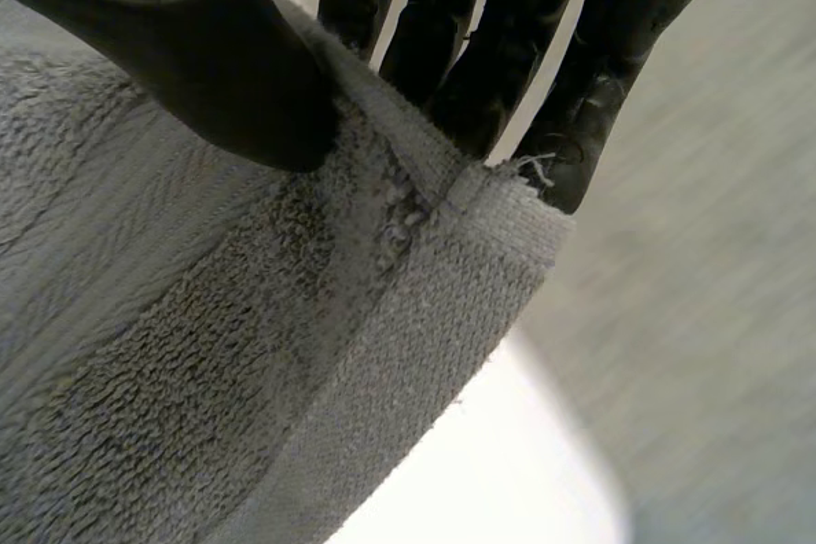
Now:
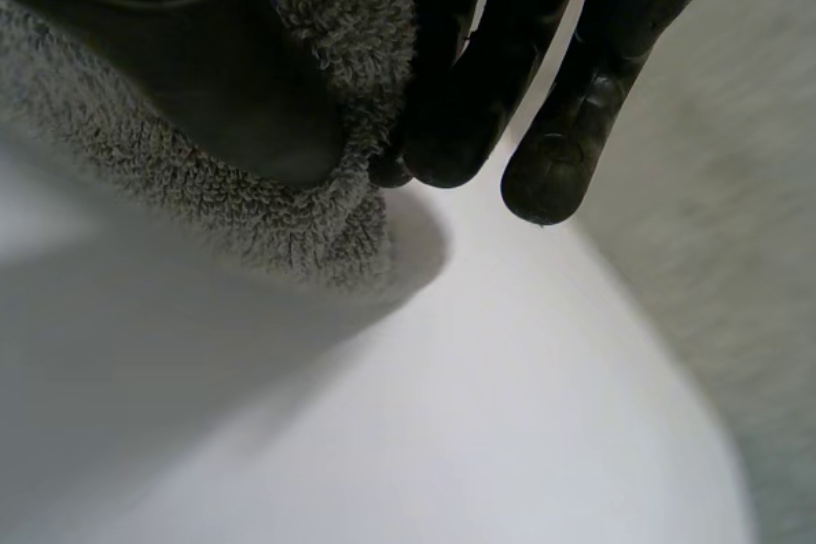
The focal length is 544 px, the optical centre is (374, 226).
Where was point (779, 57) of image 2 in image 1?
[648, 150]
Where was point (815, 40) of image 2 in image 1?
[677, 138]
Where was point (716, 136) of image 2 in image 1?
[596, 220]
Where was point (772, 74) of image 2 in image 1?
[643, 166]
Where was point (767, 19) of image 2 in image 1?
[636, 115]
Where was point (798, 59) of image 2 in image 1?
[664, 154]
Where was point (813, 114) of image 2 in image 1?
[679, 206]
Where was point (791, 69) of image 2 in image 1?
[659, 162]
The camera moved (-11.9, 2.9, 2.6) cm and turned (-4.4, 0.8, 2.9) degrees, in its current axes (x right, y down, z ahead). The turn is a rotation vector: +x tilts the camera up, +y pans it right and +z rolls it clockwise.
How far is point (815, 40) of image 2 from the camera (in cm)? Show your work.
Same point in image 1: (677, 138)
Lens distortion: small
With the camera's turn undone = (677, 138) rotated by (4.4, -0.8, -2.9) degrees = (666, 80)
Shift in x = 666 - 815 = -149 px
Pixels from centre = 666 - 374 = 292 px
Depth = (focal length × move right - pixels from centre × move ahead) / shift = (544 × (-11.9) - 292 × 2.6) / (-149) = (-6473.6 - 759.2) / (-149) = -7232.8 / (-149) = 48.5 cm
